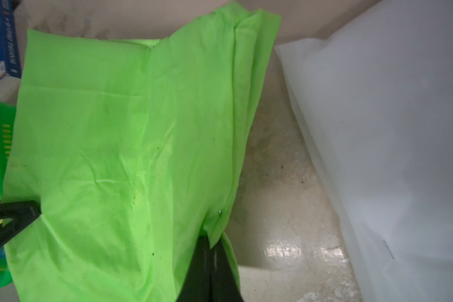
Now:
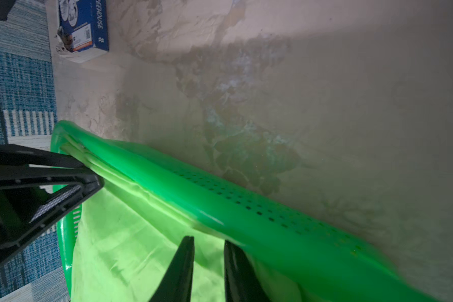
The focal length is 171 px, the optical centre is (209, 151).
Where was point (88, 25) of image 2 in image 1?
[2, 62]
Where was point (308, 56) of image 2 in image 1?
[116, 33]
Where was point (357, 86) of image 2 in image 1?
[133, 36]
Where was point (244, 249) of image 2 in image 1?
moved
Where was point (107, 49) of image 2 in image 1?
[21, 77]
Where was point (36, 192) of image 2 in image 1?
moved
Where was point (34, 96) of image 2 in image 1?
out of view
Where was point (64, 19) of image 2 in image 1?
out of view
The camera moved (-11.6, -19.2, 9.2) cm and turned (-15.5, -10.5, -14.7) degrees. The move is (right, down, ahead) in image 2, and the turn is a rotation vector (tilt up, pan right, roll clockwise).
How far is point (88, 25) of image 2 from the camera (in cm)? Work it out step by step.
Same point in image 1: (2, 62)
Lens distortion: small, but non-square pixels can throw off triangulation
Estimated depth ≈ 27.3 cm
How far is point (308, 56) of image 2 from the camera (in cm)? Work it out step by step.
Same point in image 1: (116, 33)
Lens distortion: small, but non-square pixels can throw off triangulation
Estimated depth ≈ 12.7 cm
